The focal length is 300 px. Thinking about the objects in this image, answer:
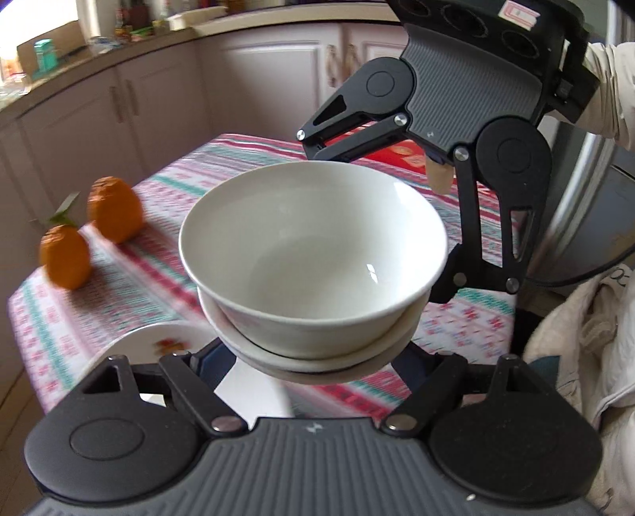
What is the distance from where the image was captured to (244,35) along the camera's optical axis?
0.784 m

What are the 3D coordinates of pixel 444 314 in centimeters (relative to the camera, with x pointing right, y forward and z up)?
(12.3, 26.0, -4.6)

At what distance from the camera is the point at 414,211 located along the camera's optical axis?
5.22 inches

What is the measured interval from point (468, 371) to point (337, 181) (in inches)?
4.51

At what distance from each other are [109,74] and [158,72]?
21.2 cm

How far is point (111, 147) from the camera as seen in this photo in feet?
2.591

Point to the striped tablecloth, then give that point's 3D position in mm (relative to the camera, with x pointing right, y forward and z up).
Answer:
(158, 254), at (-194, 332, 16)

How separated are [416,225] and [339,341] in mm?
71

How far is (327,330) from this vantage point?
3.30 inches

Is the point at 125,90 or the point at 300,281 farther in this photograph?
the point at 125,90

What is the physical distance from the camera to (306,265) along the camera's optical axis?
157mm

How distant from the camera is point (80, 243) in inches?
11.17

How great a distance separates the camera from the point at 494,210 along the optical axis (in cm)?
36.9

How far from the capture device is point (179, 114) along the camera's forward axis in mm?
989

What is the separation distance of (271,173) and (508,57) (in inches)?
5.61

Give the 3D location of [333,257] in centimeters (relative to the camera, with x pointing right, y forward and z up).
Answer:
(1.0, 15.9, 0.5)

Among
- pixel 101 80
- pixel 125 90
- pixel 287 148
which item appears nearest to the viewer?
pixel 287 148

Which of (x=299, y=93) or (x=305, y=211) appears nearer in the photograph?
(x=305, y=211)
